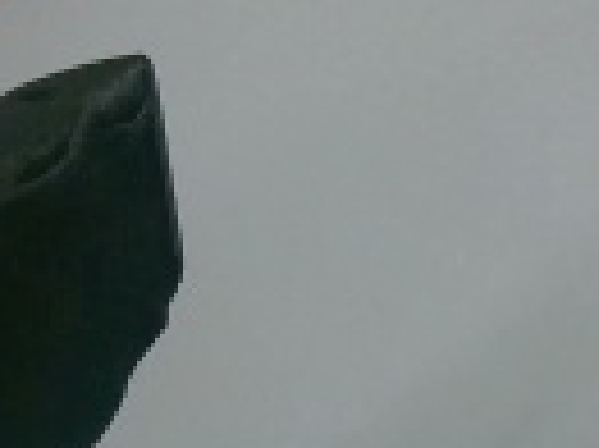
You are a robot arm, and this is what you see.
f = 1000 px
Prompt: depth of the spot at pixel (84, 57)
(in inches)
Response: 13.4 inches.

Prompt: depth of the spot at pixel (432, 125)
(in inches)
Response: 9.5 inches.

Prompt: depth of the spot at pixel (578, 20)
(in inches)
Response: 9.7 inches.

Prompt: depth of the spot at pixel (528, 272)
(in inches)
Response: 7.8 inches.

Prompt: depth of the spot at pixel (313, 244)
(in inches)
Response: 9.1 inches.

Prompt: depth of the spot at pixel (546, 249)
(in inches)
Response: 7.8 inches.

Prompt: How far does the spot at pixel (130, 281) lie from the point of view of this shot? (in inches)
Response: 3.6 inches.

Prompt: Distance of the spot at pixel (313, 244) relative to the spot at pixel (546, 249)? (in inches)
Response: 2.2 inches.

